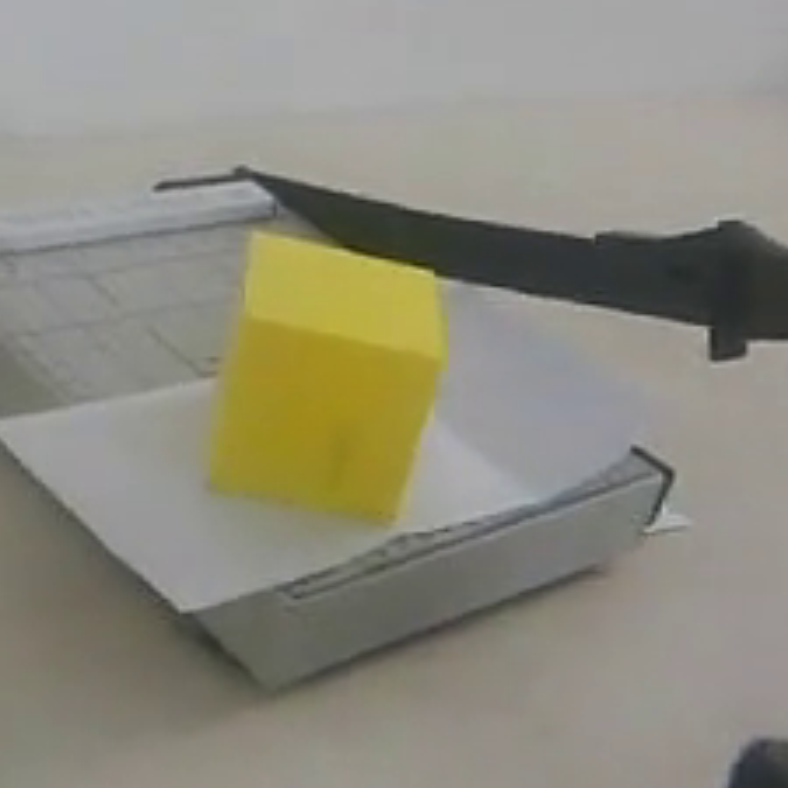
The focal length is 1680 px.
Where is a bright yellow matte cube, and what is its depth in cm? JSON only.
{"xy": [330, 372], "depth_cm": 49.1}
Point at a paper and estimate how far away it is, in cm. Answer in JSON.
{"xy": [534, 425], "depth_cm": 58.7}
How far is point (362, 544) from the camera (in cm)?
50.6
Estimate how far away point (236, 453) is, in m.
0.51
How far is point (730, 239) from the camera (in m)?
0.56
